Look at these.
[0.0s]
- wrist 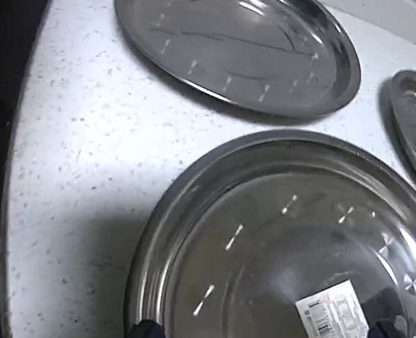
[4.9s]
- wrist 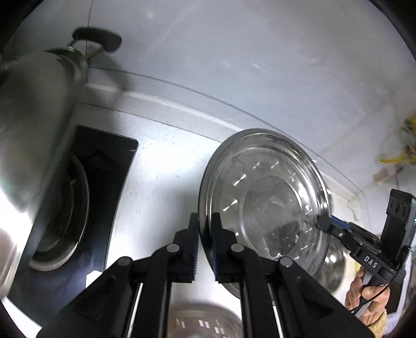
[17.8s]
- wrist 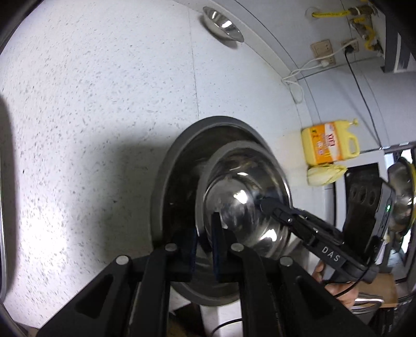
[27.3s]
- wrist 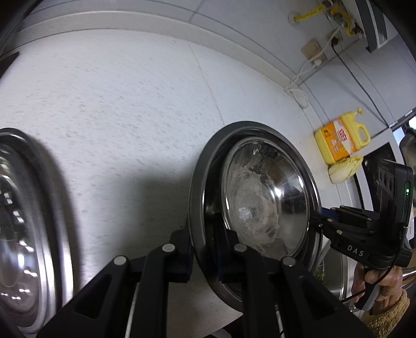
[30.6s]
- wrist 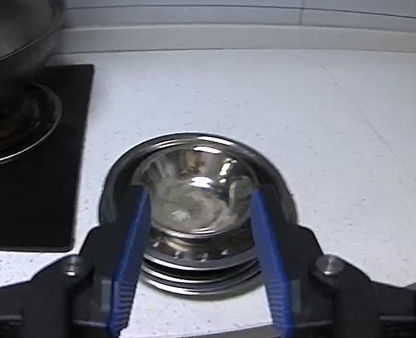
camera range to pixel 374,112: 594 millimeters
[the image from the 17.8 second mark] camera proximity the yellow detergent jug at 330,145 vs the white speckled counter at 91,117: the white speckled counter
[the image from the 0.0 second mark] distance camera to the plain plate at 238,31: 264 millimeters
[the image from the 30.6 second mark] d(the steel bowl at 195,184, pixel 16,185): 216 millimeters
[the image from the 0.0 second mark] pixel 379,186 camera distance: 196 millimeters
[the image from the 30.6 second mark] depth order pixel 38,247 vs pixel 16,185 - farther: pixel 16,185
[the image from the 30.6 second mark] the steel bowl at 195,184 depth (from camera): 428 millimeters
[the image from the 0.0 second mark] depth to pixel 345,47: 278 millimeters
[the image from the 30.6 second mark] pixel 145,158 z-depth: 410 millimeters
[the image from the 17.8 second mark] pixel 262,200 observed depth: 178 millimeters
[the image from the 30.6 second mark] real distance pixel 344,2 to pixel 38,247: 739 millimeters
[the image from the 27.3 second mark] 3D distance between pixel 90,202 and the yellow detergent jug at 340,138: 674 millimeters
